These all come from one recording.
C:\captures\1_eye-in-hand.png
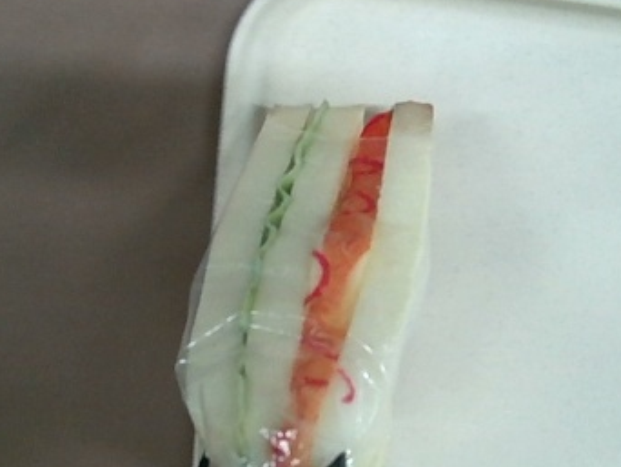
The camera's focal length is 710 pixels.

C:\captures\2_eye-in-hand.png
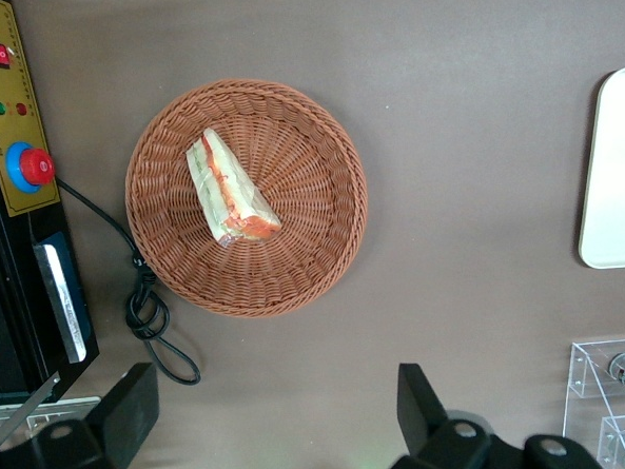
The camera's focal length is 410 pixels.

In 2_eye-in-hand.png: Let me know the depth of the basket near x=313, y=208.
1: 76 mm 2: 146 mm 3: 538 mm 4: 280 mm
3

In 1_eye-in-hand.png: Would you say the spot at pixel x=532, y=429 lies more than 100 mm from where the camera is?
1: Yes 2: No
1

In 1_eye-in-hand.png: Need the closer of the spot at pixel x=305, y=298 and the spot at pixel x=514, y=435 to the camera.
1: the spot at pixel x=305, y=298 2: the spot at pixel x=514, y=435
1

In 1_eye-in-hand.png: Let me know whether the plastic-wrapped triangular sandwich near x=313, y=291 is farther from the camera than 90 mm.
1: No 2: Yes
2

